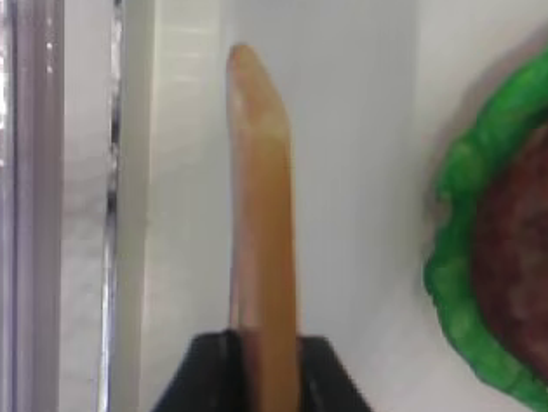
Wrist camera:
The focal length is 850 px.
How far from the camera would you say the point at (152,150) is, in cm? 22.2 cm
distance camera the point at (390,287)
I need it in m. 0.243 m
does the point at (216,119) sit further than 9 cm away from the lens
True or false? True
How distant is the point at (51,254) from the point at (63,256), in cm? 0.3 cm
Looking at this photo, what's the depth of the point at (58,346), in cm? 23.0 cm
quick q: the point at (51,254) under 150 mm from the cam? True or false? False
